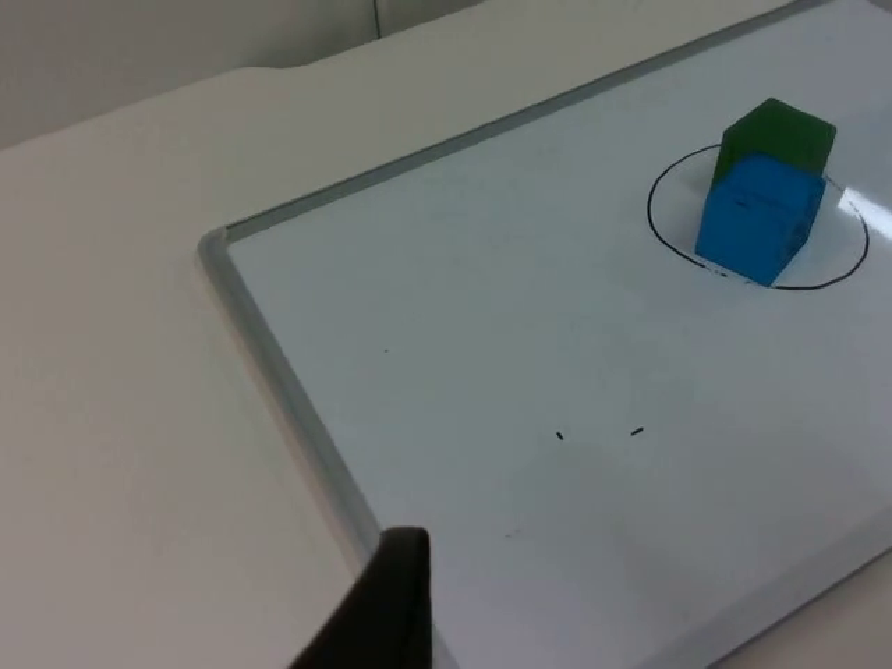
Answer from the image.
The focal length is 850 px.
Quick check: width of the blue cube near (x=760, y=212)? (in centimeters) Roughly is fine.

7 centimeters

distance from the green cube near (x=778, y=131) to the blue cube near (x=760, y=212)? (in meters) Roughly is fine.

0.07 meters

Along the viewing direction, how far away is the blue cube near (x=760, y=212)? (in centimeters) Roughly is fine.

49 centimeters

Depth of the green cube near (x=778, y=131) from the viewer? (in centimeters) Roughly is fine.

52 centimeters

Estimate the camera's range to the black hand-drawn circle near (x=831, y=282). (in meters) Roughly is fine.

0.51 meters

